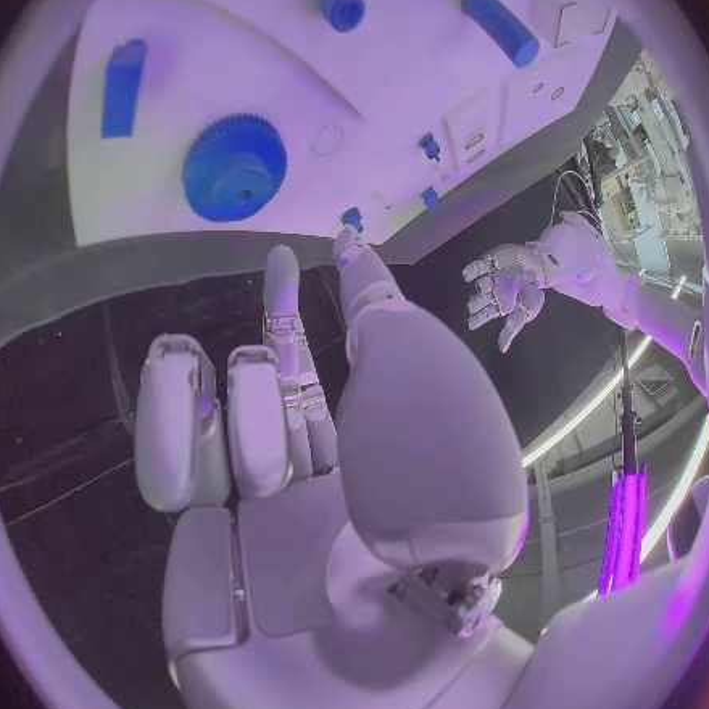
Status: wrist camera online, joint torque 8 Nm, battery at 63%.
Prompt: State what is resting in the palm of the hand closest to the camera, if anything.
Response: nothing

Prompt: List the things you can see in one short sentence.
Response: There are two robot hands, a pale work surface with a blue gear and other blue parts on it, a dark floor, and strips of light.

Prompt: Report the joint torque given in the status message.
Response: 8 Nm

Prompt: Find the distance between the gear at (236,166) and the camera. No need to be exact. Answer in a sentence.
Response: The gear at (236,166) has a depth from the camera of 84 mm.

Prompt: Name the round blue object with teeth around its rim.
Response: a gear

